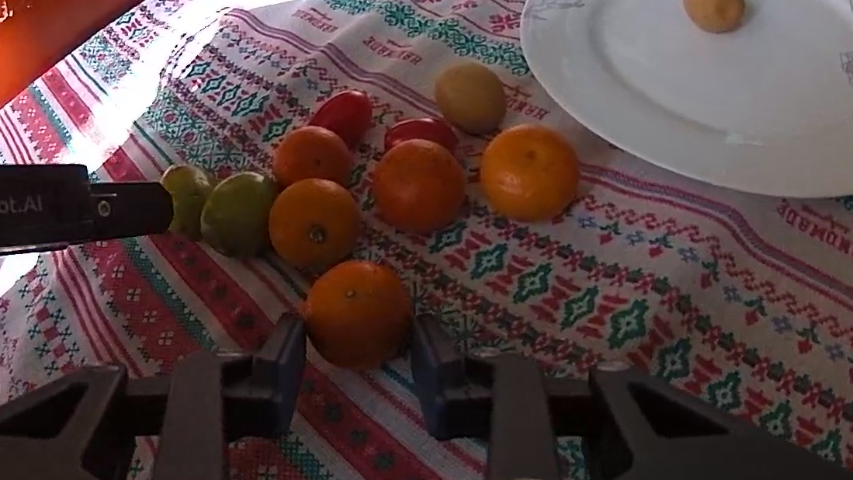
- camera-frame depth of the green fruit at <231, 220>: 204 millimetres.
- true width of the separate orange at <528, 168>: 32 millimetres.
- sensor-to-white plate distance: 172 millimetres.
